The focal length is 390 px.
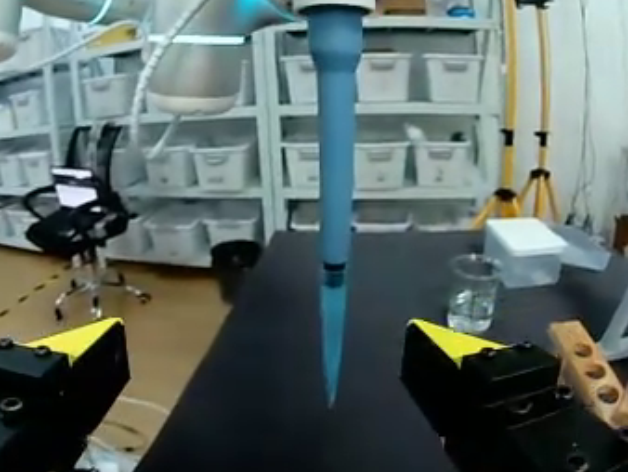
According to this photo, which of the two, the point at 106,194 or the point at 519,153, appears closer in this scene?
the point at 106,194

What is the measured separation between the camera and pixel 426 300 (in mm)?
537

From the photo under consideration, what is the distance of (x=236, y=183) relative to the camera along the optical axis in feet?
6.383

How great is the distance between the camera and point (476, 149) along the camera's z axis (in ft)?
7.187

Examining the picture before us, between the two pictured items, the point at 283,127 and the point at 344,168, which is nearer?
the point at 344,168

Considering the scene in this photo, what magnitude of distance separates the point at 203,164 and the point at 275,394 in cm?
169.5

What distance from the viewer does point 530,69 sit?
2002mm

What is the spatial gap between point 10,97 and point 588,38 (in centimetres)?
396.0

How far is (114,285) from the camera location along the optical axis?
1.919 metres

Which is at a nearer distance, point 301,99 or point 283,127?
point 301,99

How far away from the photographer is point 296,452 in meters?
0.306

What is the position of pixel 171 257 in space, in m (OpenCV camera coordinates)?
(-0.814, 0.135, 2.163)

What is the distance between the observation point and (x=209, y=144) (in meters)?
1.983

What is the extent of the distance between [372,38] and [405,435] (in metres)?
2.190

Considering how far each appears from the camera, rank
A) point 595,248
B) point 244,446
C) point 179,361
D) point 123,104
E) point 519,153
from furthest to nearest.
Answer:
point 519,153 → point 123,104 → point 179,361 → point 595,248 → point 244,446

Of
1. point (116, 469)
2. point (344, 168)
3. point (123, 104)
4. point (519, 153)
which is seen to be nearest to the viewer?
point (344, 168)

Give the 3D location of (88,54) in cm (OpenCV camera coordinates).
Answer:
(-130.3, -103.5, 182.7)

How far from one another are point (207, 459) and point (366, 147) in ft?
5.401

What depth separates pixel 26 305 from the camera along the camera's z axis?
1.784 meters

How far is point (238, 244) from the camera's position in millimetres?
2035

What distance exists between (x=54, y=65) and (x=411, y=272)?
253.9 centimetres

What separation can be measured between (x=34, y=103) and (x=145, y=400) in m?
1.969

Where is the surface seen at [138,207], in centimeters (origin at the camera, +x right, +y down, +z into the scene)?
(-113.9, -17.1, 237.3)
